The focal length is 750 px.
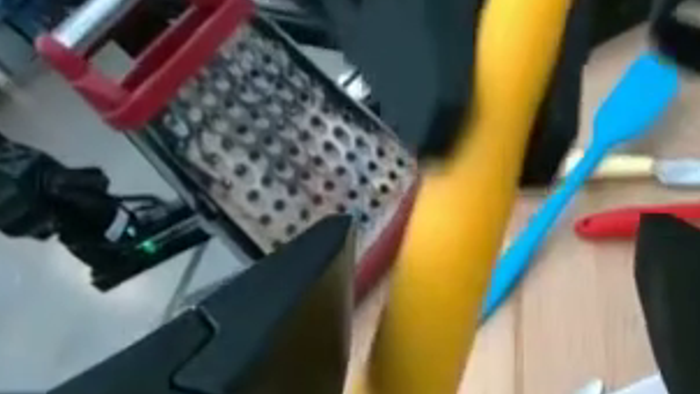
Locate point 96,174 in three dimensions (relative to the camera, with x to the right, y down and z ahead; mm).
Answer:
(-264, -25, 813)

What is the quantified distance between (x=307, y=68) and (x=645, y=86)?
22.0cm

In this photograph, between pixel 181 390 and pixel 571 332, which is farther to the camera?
pixel 571 332

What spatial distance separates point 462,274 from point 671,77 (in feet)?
1.334

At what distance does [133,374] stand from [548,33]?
0.057 m

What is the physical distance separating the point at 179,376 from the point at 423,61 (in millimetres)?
45

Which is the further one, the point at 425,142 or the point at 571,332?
the point at 571,332

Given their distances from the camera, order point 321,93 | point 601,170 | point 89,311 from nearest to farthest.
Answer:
point 601,170, point 321,93, point 89,311

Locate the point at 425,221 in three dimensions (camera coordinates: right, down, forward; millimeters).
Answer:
(9, 3, 90)

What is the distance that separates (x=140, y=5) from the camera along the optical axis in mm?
471

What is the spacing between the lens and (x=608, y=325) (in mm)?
370

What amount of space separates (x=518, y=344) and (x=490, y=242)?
330 mm

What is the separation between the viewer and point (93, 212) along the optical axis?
0.799 meters

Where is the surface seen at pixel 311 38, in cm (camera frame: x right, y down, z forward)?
(-2.8, -11.9, 55.6)

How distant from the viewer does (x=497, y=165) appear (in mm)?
86

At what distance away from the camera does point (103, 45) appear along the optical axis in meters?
0.460

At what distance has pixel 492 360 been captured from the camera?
407 mm

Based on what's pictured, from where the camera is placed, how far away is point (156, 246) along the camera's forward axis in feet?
2.634

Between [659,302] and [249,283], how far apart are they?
0.052m

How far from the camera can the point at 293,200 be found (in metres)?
0.494

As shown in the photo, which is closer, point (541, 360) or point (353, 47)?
point (353, 47)

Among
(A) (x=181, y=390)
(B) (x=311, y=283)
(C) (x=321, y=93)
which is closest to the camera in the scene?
(A) (x=181, y=390)

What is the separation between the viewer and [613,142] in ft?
1.456
